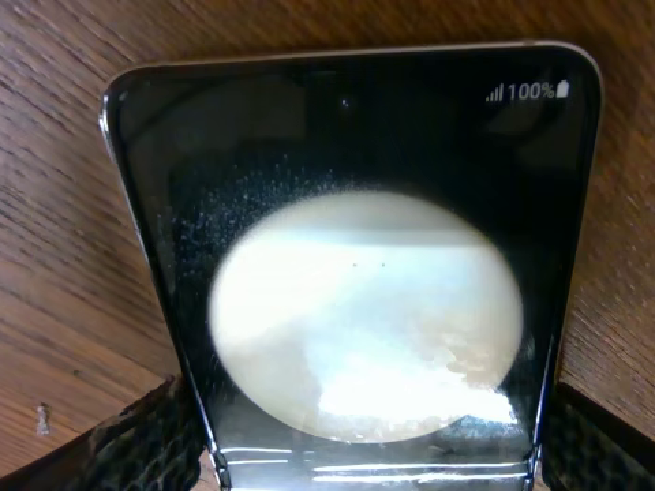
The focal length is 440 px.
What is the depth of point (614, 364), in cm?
9.9
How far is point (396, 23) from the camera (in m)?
0.068
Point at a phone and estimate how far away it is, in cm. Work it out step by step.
Position in the image: (354, 274)
Endpoints: (150, 265), (572, 265)
Size in the image = 572 - 150 = 422 px
Actual size ~ 7.6 cm
Depth = focal length * actual size / size in the image = 440 * 7.6 / 422 = 7.9 cm
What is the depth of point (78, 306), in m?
0.091
